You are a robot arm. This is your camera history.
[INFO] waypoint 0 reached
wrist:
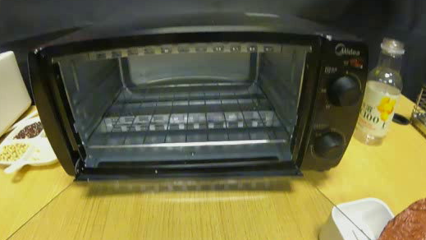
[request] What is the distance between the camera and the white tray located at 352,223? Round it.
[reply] The white tray located at 352,223 sits about 23 centimeters away.
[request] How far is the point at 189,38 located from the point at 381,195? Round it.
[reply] That's roughly 31 centimeters.
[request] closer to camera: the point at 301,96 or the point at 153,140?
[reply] The closer one is the point at 301,96.
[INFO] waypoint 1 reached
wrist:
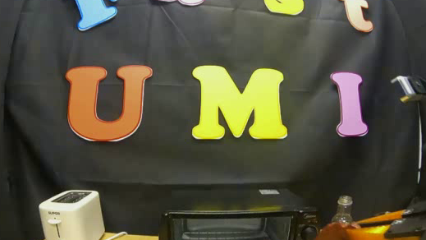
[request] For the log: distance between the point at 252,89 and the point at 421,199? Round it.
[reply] It's about 104 centimeters.
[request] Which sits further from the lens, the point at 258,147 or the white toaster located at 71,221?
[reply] The point at 258,147 is the farther one.
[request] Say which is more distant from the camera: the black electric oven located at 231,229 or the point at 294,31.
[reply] The point at 294,31 is the farther one.
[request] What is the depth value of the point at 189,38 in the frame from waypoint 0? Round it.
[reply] Looks like 22 centimeters.
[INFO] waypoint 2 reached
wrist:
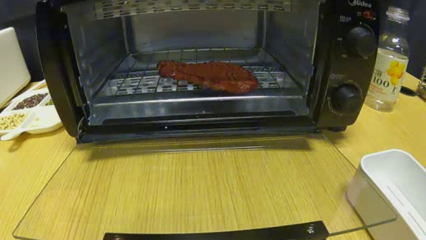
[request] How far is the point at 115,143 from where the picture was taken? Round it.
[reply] Close to 30 centimeters.
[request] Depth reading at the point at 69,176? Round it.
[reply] It's 24 centimeters away.
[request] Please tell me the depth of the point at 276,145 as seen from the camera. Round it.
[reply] About 29 centimeters.
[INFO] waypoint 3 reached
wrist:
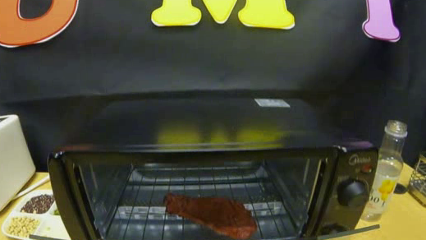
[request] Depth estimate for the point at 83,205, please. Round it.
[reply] Depth: 23 centimeters.
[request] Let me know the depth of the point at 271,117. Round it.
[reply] 33 centimeters.
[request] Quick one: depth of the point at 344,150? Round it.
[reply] I'd estimate 23 centimeters.
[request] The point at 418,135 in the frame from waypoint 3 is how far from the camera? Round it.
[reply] The point at 418,135 in the frame from waypoint 3 sits about 78 centimeters away.
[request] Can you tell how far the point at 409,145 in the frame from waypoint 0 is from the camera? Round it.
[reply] Approximately 39 centimeters.
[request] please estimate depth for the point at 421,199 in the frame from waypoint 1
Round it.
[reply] I'd estimate 93 centimeters.
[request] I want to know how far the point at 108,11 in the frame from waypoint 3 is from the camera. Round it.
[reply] Its depth is about 54 centimeters.
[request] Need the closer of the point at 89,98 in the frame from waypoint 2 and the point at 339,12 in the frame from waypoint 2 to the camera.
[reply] the point at 339,12 in the frame from waypoint 2
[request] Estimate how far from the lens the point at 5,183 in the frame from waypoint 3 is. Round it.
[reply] Roughly 37 centimeters from the viewpoint.
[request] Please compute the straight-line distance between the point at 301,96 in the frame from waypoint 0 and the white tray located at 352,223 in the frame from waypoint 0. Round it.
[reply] They're about 16 centimeters apart.
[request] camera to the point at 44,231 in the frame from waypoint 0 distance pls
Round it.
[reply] The depth is 23 centimeters.
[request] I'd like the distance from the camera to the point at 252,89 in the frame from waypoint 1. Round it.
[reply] It's about 98 centimeters away.
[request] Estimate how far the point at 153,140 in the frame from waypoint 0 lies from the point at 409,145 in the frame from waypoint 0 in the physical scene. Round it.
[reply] I get 45 centimeters.
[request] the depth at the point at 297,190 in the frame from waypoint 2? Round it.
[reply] I'd estimate 23 centimeters.
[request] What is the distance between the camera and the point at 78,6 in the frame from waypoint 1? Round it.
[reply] It's roughly 91 centimeters from the lens.
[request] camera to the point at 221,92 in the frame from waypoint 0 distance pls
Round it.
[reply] About 45 centimeters.
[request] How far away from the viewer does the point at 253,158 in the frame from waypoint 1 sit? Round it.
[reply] It's about 93 centimeters away.
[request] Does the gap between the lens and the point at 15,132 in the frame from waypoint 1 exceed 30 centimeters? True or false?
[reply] true
